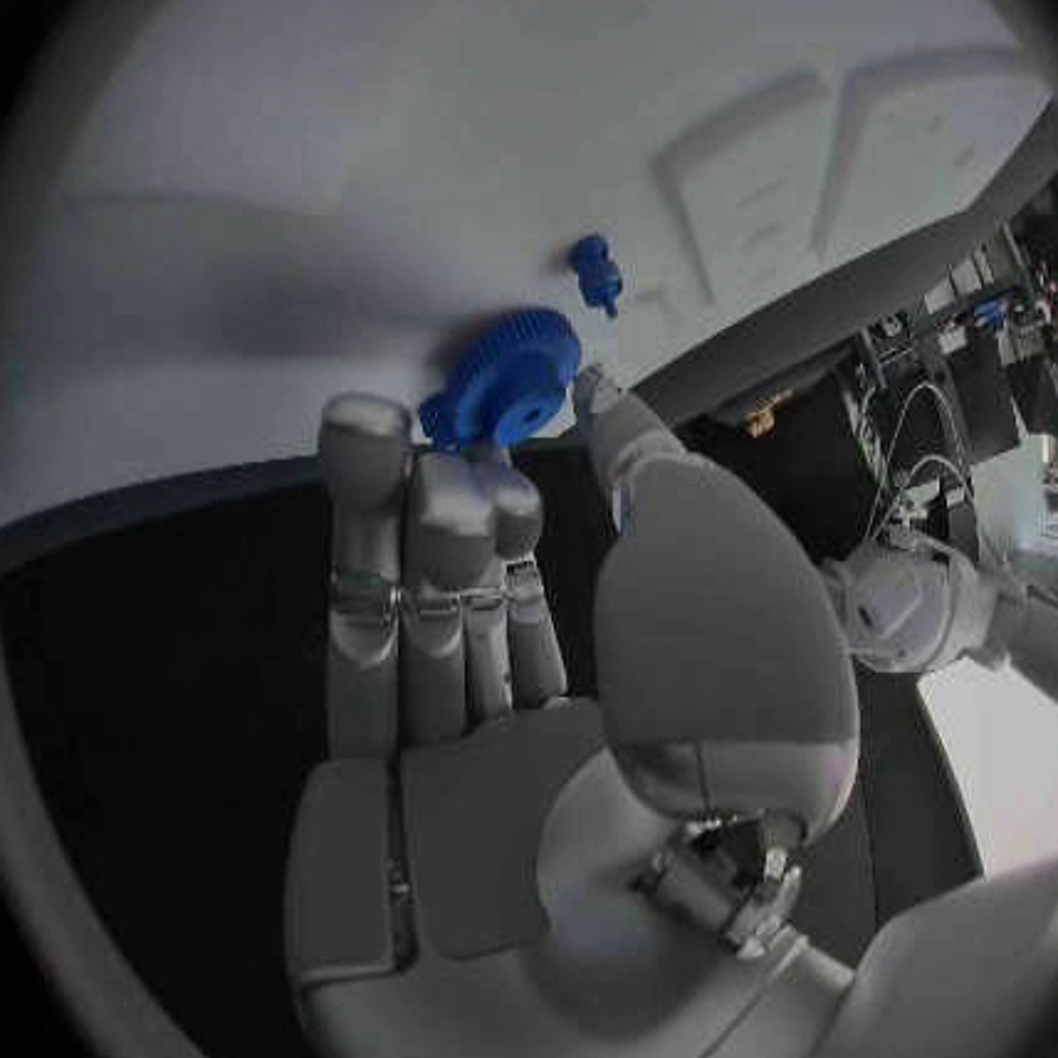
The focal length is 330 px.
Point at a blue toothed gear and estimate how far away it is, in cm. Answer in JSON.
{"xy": [515, 376], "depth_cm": 12.4}
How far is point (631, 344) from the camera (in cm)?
19.0
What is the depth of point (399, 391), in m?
0.13
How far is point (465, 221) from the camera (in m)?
0.07
